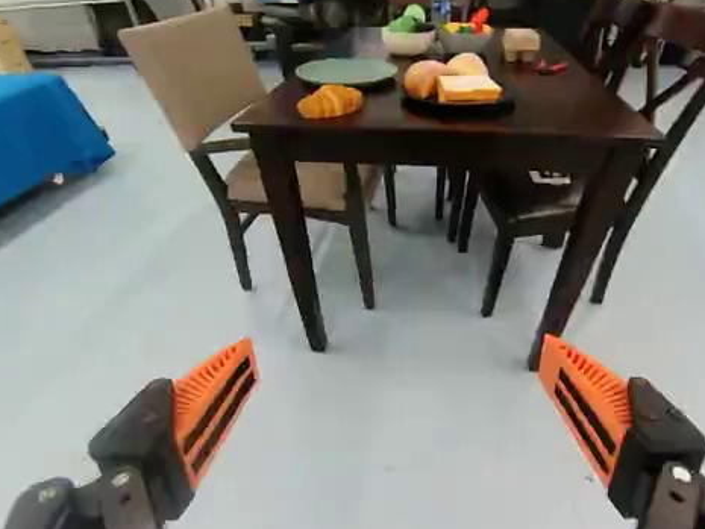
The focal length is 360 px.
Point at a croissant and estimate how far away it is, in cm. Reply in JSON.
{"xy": [329, 100], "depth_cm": 68.2}
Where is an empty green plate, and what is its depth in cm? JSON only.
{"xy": [349, 73], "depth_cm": 90.5}
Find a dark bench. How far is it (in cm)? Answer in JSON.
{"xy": [414, 135], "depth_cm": 66.8}
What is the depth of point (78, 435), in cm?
97.5
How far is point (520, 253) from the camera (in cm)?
150.4
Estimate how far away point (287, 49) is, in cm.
286.9
